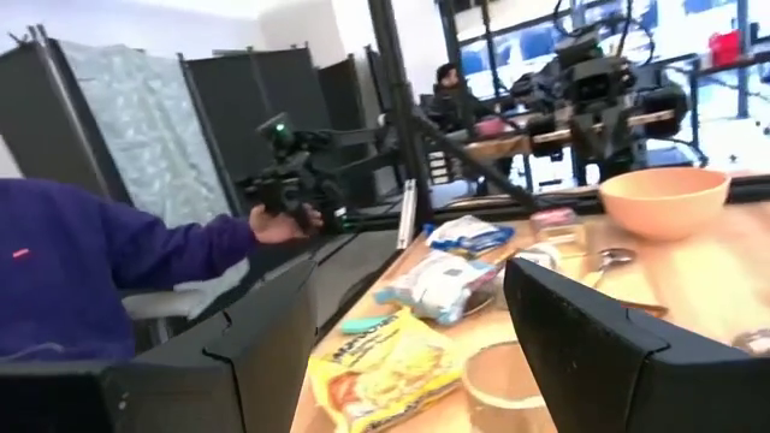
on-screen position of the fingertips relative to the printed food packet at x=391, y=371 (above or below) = above
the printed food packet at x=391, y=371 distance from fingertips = 265mm
